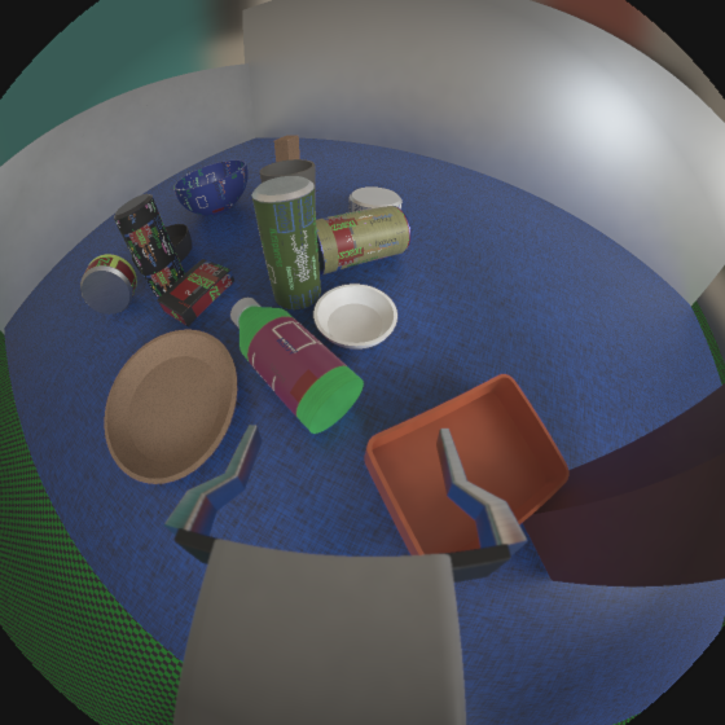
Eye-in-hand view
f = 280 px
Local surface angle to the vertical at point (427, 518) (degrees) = 90
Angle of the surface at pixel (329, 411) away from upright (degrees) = 0
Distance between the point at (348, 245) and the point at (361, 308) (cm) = 7.3
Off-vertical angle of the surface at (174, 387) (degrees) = 90
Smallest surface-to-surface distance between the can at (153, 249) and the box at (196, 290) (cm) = 0.8
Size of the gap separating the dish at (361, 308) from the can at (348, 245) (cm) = 3.2
